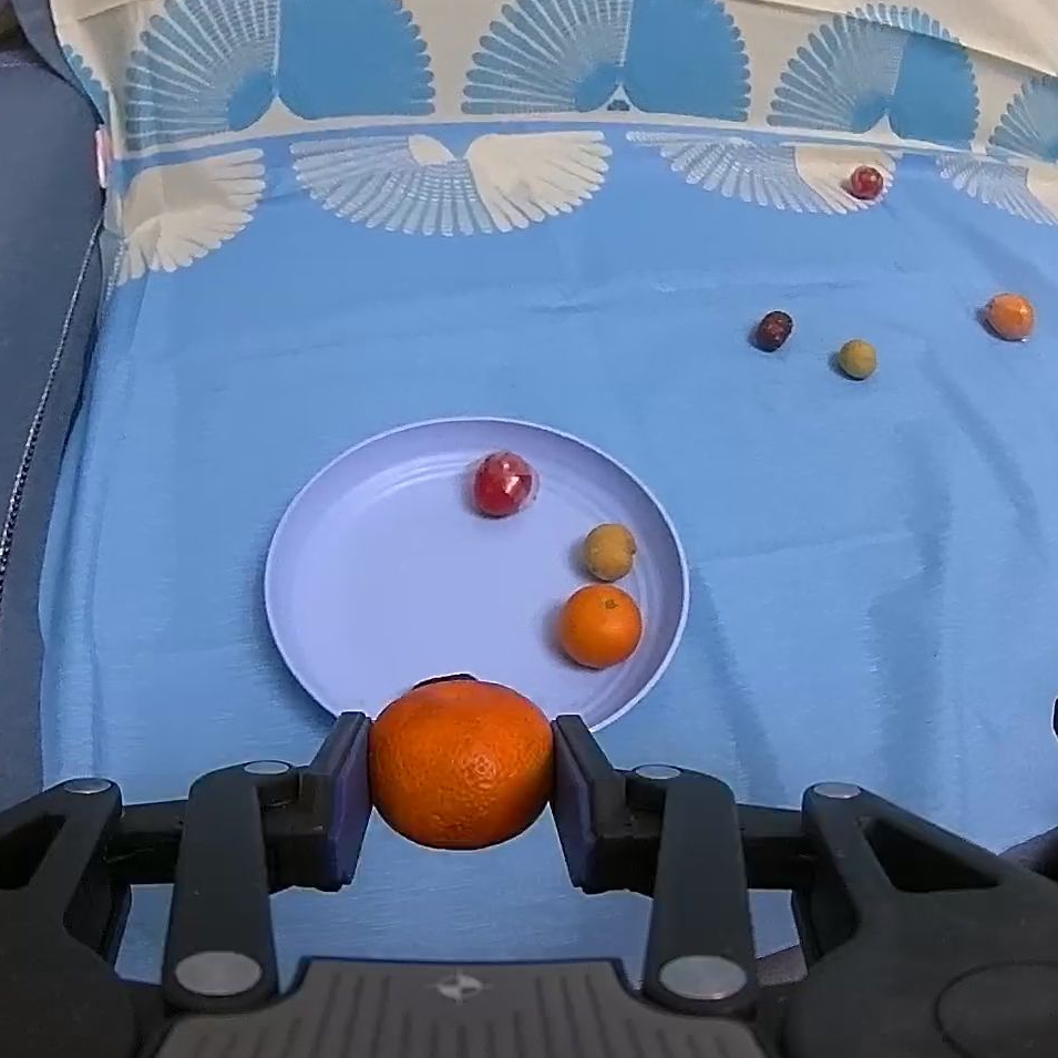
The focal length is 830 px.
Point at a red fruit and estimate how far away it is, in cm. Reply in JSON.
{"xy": [504, 481], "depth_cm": 41.7}
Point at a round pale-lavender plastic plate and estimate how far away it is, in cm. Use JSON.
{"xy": [393, 586], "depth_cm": 39.9}
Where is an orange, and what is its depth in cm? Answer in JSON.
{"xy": [462, 751], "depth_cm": 12.6}
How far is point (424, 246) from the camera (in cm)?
59.2
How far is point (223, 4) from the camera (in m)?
0.547
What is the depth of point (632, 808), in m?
0.102
